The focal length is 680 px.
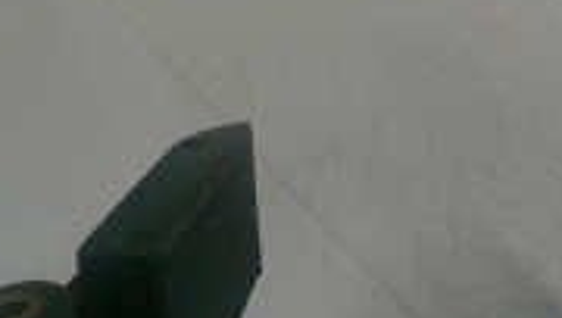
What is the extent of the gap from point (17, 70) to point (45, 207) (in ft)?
0.13

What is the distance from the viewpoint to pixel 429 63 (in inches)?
6.22

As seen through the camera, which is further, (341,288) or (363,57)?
(363,57)

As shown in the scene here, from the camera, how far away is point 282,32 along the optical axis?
0.548 feet

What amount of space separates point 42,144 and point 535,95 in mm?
109

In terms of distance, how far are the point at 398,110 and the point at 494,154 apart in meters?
0.02

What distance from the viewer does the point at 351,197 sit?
14.0cm

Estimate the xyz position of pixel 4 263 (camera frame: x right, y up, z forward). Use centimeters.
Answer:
(-5.1, -1.9, 13.9)

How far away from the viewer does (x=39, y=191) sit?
0.15 m

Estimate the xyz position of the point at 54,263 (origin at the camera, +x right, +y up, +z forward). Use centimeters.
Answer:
(-4.1, -2.0, 13.8)

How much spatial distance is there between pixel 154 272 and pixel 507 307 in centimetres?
7.9

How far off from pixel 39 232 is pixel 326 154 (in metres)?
0.06

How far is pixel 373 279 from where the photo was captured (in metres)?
0.13

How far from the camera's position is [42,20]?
6.87 inches

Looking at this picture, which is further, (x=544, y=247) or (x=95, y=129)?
(x=95, y=129)

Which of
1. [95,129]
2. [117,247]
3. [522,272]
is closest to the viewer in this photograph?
[117,247]

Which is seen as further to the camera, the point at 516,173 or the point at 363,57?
the point at 363,57

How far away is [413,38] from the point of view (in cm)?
16.3

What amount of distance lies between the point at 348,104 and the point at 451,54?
1.15 inches

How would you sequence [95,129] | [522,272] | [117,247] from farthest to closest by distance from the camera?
[95,129] > [522,272] > [117,247]

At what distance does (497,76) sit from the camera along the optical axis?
0.508ft

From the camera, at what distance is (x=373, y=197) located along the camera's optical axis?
0.14 m

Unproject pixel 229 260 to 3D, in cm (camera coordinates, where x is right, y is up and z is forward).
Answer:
(-0.6, -1.3, 8.8)
